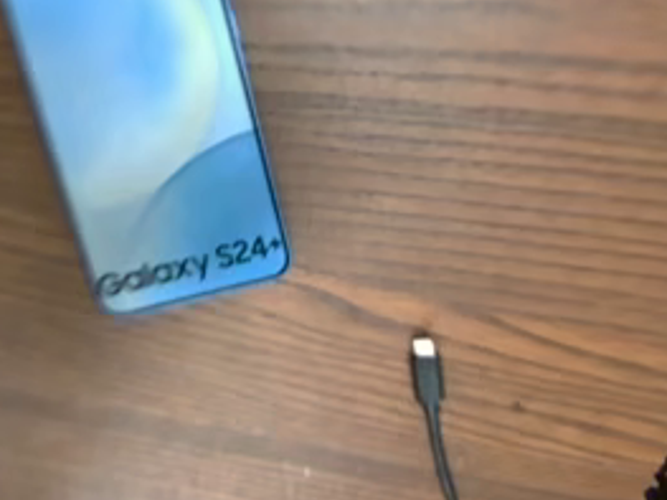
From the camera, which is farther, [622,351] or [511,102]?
[622,351]

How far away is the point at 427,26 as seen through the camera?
0.977ft

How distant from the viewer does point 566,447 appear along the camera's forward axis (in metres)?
0.36

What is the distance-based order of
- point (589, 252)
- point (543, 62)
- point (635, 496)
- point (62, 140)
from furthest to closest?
1. point (635, 496)
2. point (589, 252)
3. point (543, 62)
4. point (62, 140)

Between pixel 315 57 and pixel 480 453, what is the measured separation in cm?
17.8

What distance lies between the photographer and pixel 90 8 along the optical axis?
270 millimetres

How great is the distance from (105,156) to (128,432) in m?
0.12

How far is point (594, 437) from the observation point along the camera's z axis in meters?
0.36

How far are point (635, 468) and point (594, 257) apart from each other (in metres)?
0.10

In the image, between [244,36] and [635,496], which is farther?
[635,496]

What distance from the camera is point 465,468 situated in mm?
354

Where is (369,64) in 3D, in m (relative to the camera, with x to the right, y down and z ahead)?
(0.013, -0.068, 0.299)

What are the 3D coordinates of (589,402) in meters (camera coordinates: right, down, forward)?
(0.105, 0.063, 0.353)

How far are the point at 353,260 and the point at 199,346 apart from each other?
0.07 m

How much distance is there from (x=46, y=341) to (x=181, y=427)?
6.4 centimetres

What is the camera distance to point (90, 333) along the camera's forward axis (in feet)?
1.03

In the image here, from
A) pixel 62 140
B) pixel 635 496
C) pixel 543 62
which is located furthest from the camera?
pixel 635 496

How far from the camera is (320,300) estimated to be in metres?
0.32

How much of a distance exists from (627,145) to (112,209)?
196mm

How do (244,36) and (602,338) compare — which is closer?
(244,36)

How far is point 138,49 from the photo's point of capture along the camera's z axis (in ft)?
0.91

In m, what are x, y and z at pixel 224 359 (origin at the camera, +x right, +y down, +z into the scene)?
(-0.043, 0.043, 0.326)

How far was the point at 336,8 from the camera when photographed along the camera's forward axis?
0.956 feet
